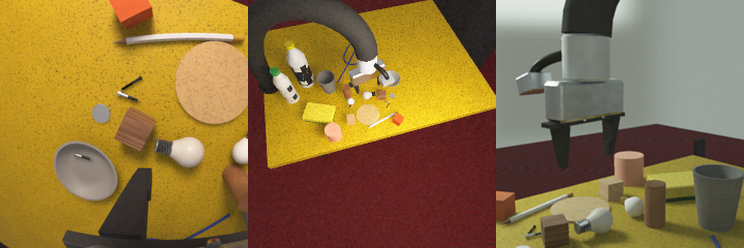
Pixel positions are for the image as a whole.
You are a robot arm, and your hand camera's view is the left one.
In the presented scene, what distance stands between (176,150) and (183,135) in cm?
2.9

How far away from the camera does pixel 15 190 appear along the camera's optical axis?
285 millimetres

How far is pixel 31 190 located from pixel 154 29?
31.7 centimetres

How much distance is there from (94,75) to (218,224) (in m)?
0.288

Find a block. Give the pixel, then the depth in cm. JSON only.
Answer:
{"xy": [135, 128], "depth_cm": 16.5}

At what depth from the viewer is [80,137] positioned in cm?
21.5

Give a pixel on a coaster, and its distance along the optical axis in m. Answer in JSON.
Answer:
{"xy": [214, 82], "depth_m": 0.161}

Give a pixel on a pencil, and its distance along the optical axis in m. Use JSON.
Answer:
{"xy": [180, 37], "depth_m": 0.152}

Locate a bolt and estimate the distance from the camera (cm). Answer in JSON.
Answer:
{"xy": [126, 96], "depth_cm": 18.4}

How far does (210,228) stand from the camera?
0.226 meters

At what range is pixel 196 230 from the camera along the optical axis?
0.761 feet

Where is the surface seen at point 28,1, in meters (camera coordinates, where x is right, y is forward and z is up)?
(-0.144, 0.177, 0.165)

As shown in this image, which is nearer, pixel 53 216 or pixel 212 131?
pixel 212 131

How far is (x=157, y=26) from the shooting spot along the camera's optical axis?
16.0 cm

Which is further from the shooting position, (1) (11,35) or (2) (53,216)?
(2) (53,216)

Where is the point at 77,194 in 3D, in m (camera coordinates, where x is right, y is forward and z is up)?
(-0.068, 0.224, -0.097)

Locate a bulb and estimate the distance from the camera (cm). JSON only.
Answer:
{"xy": [182, 150], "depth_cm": 16.5}

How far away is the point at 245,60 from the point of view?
0.145 m

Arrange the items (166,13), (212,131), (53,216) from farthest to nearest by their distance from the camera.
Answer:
1. (53,216)
2. (212,131)
3. (166,13)

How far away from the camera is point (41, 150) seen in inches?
9.31

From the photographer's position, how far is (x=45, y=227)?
0.304 meters

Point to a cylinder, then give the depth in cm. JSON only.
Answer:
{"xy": [241, 187], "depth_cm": 14.4}

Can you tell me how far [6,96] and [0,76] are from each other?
33mm
